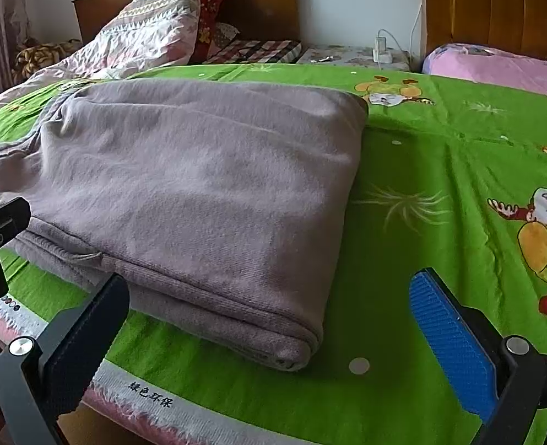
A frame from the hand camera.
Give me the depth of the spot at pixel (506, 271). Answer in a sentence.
The spot at pixel (506, 271) is at a depth of 18.6 cm.
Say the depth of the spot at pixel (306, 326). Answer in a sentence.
Measured from the camera, the spot at pixel (306, 326) is 14.4 cm away.
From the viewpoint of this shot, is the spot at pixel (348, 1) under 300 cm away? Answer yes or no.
yes
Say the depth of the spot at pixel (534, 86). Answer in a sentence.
The distance from the camera to the spot at pixel (534, 86) is 75.9 cm.
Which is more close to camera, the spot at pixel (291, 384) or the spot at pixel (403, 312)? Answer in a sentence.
Between the spot at pixel (291, 384) and the spot at pixel (403, 312), the one more in the foreground is the spot at pixel (291, 384).
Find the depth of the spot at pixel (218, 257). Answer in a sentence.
From the lens, the spot at pixel (218, 257) is about 15.9 cm away.
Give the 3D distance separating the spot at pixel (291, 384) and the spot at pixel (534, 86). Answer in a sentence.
The distance of the spot at pixel (291, 384) from the spot at pixel (534, 86) is about 110.9 cm.
